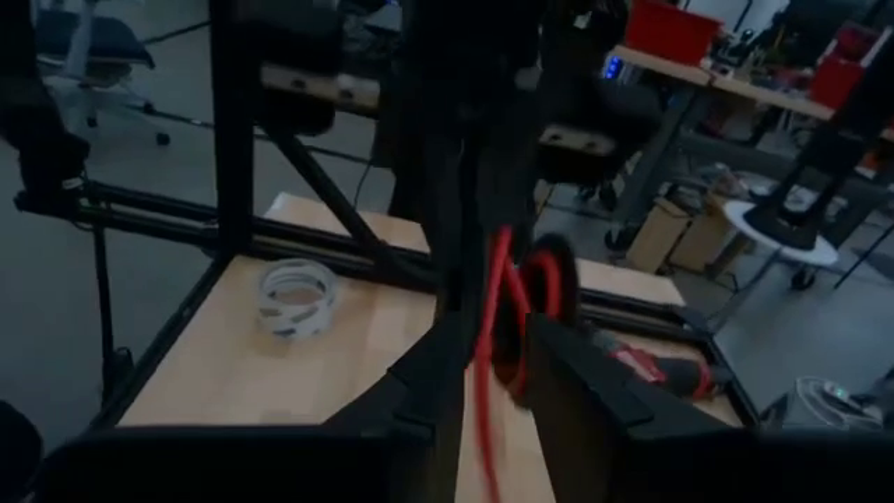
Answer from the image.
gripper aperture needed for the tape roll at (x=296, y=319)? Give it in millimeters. approximately 87 millimeters
